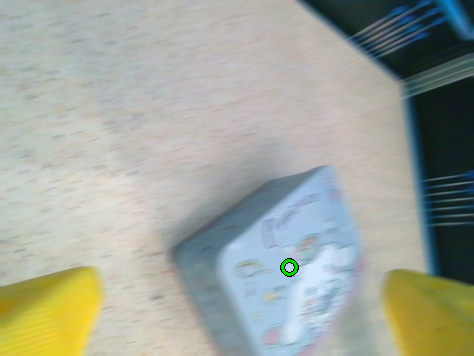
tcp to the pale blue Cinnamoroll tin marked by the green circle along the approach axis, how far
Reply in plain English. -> In the pointing direction, the distance still to close between the jaws and the pale blue Cinnamoroll tin marked by the green circle is 11.1 cm.
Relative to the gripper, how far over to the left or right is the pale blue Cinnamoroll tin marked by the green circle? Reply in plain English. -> Seen from the wrist camera, the pale blue Cinnamoroll tin marked by the green circle is offset from the fingertips by 4.0 cm to the right.
